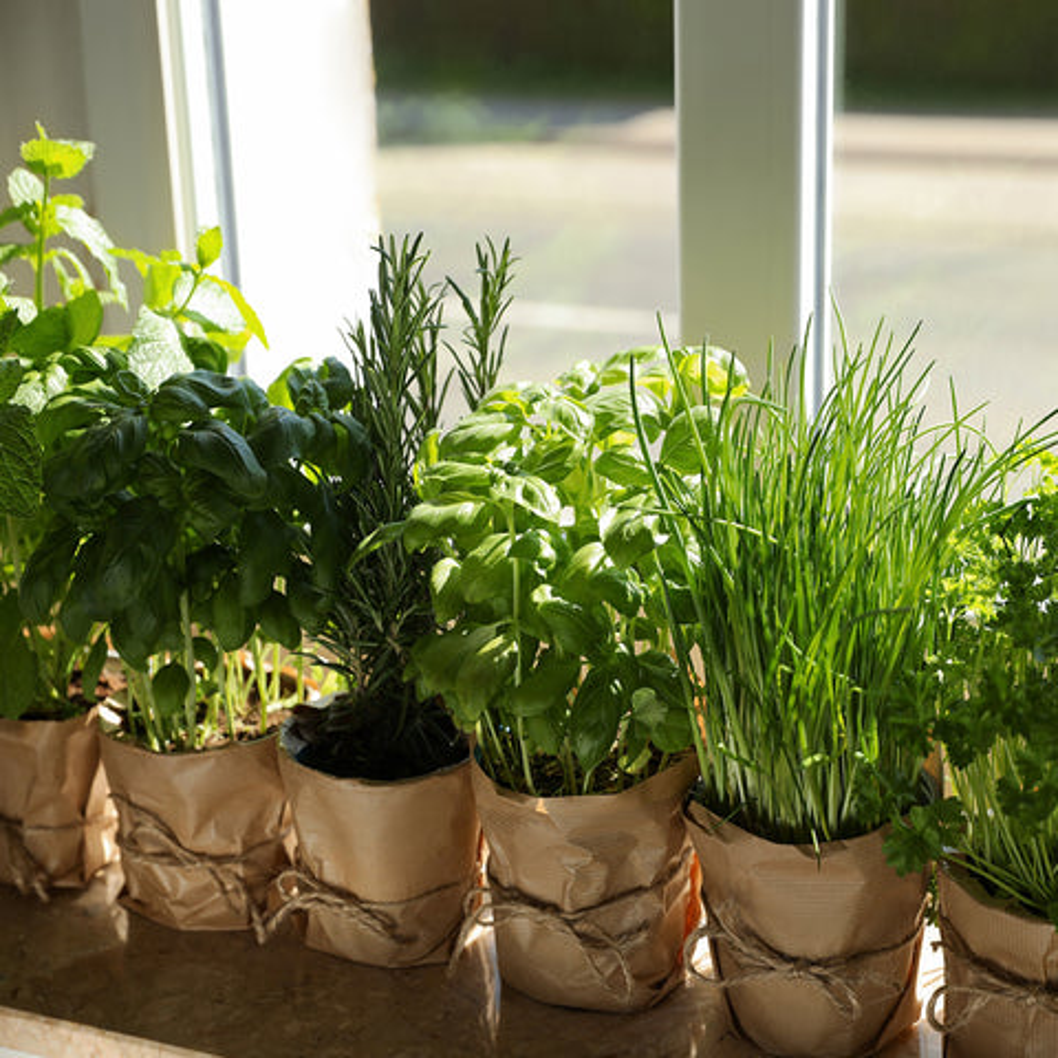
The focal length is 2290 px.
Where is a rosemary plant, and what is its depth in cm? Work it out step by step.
Location: (386, 505)
Edge pixels: (364, 774), (417, 241)
Size in pixels = √((417 − 364)² + (774 − 241)²) = 536 px
Real size ≈ 30.3 cm
Distance from the camera = focal length × real size / size in pixels = 2290 × 30.3 / 536 = 129.5 cm
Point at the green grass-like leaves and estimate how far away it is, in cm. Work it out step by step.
Location: (818, 587)
Edge pixels: (796, 838), (845, 349)
Size in pixels = √((845 − 796)² + (838 − 349)²) = 491 px
Real size ≈ 24.9 cm
Distance from the camera = focal length × real size / size in pixels = 2290 × 24.9 / 491 = 116.1 cm
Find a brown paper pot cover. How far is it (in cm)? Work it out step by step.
Location: (591, 891)
Edge pixels: (576, 799), (609, 1008)
Size in pixels = √((609 − 576)² + (1008 − 799)²) = 212 px
Real size ≈ 11.5 cm
Distance from the camera = focal length × real size / size in pixels = 2290 × 11.5 / 212 = 124.2 cm
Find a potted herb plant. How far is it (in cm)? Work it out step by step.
Location: (366, 640)
Edge pixels: (366, 957), (419, 236)
Size in pixels = √((419 − 366)² + (957 − 236)²) = 723 px
Real size ≈ 41.0 cm
Distance from the camera = focal length × real size / size in pixels = 2290 × 41.0 / 723 = 129.9 cm
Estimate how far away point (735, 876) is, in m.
1.184
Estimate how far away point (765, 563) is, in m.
1.146
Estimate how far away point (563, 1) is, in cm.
144.2
